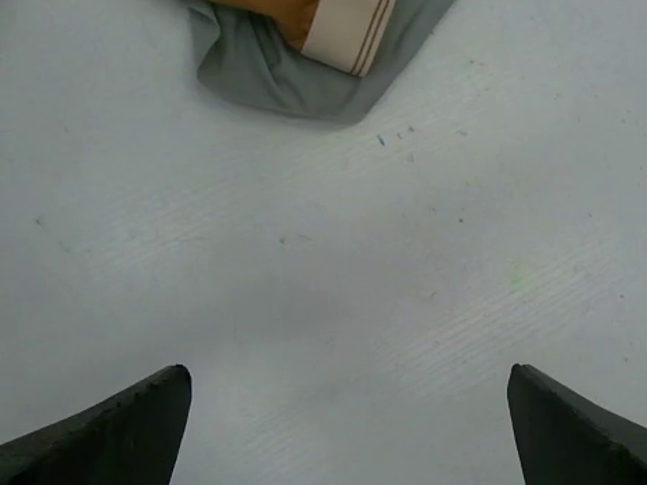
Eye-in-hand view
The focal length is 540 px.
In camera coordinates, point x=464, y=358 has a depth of 12 inches.
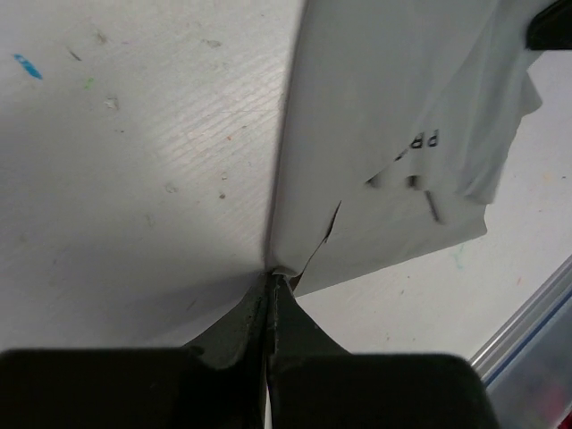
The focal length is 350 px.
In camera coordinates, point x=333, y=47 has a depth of 5 inches.
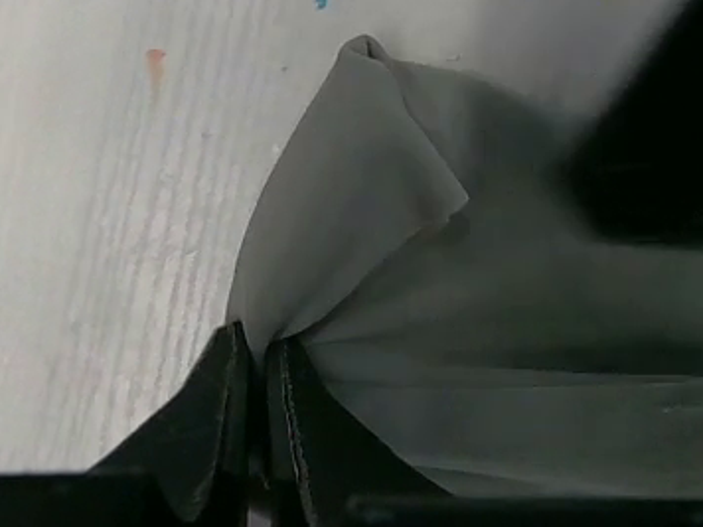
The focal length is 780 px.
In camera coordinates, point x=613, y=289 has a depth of 6 inches.
